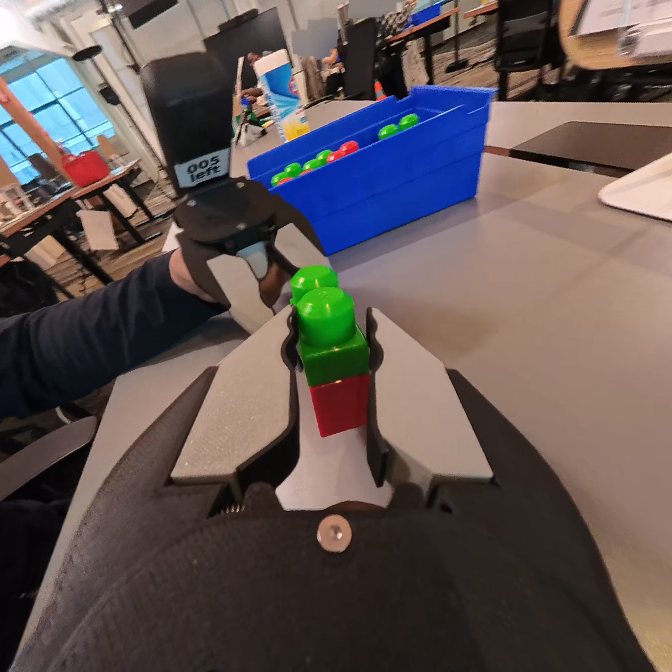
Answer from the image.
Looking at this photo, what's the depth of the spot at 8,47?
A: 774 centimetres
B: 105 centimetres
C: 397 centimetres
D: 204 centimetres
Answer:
C
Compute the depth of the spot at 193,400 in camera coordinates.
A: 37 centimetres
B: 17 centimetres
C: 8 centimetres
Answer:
C
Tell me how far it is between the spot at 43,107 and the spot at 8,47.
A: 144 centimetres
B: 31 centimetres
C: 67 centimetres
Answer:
C
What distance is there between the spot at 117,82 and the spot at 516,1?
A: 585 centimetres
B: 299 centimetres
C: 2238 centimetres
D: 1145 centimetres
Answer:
A
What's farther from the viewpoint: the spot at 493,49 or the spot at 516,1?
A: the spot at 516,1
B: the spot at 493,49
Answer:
B
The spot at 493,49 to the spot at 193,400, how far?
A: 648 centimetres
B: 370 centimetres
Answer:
A
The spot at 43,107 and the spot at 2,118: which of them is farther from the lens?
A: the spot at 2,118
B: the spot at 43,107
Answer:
B
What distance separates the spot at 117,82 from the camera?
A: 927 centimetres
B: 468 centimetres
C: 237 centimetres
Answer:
B
